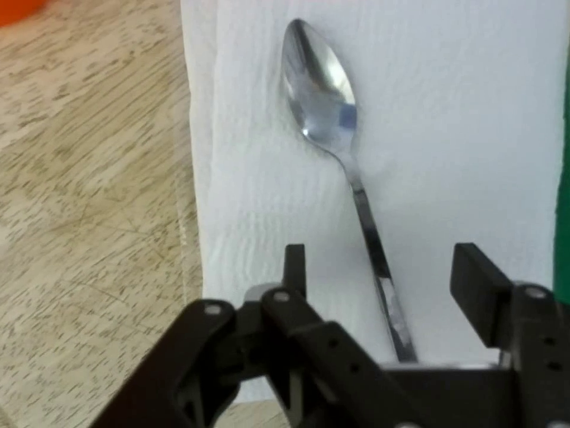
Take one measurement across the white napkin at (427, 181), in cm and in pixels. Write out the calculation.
Actual span ~ 15.2 cm
Edge pixels: (195, 181), (558, 181)
Apparent span = 558 - 195 = 363 px
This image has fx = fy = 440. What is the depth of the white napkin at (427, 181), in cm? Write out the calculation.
Depth = focal length * actual span / apparent span = 440 * 15.2 / 363 = 18.4 cm
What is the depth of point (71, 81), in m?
0.180
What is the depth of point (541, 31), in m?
0.181
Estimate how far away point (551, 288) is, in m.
0.184
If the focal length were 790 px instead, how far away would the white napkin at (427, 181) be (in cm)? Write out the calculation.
Depth = focal length * actual span / apparent span = 790 * 15.2 / 363 = 33.1 cm
